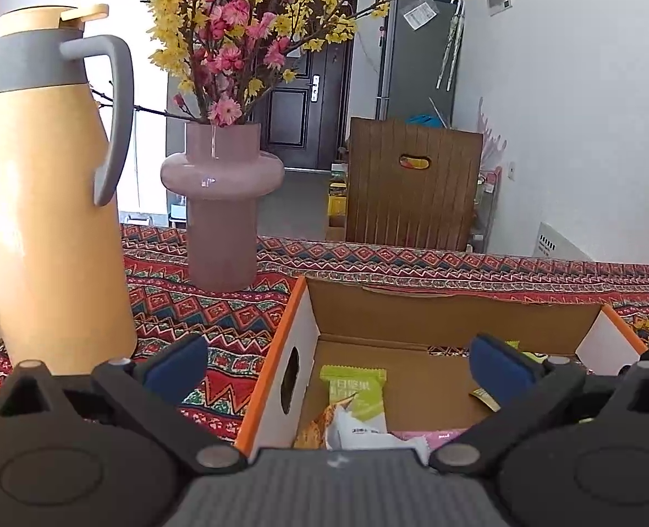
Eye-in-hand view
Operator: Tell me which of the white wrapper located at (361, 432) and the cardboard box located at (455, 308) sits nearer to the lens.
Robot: The white wrapper.
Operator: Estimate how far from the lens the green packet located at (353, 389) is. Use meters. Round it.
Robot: 0.32m.
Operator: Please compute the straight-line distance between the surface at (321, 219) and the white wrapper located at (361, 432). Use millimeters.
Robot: 3008mm.
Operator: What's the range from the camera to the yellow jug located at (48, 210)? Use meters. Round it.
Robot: 0.25m.
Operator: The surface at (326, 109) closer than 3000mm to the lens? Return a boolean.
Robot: False
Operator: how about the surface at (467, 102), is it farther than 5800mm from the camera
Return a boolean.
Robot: False
